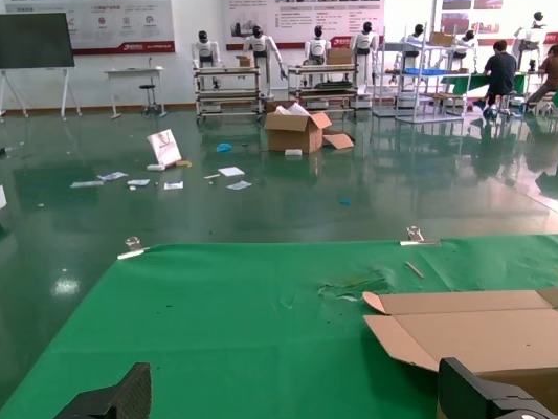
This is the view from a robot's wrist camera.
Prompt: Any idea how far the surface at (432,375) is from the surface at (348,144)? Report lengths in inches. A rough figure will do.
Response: Somewhere around 158 in.

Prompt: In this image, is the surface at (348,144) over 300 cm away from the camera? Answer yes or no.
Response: yes

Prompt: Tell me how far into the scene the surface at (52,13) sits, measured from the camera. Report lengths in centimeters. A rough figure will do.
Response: Approximately 531 cm.

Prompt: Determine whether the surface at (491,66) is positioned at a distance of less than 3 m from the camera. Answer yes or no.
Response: no

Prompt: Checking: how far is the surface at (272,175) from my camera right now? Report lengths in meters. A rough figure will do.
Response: It's roughly 3.61 m from the lens.

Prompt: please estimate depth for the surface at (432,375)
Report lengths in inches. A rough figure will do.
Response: Its depth is about 19 in.

